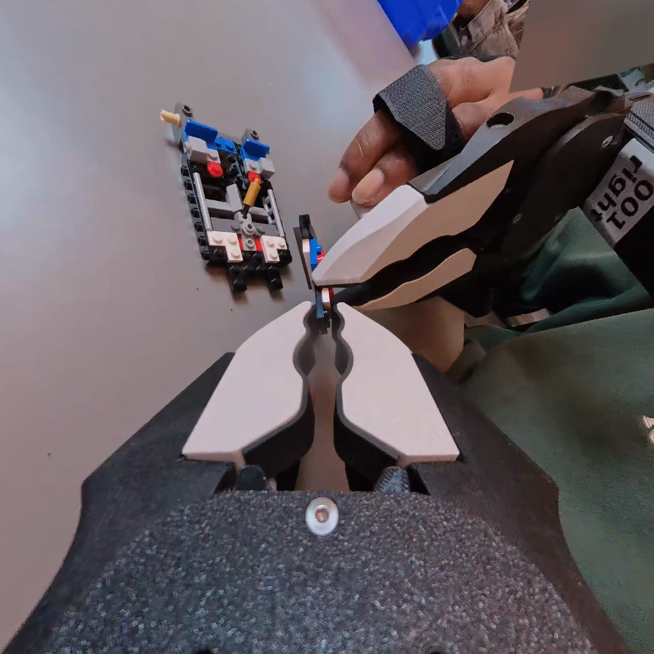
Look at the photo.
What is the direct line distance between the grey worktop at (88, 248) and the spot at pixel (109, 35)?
125 millimetres

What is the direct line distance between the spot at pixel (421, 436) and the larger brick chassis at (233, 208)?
155 millimetres

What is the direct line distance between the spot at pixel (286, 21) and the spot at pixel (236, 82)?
127 millimetres

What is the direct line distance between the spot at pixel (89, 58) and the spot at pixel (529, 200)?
226 millimetres

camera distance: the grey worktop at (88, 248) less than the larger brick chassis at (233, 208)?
Yes

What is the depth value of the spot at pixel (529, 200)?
128 millimetres

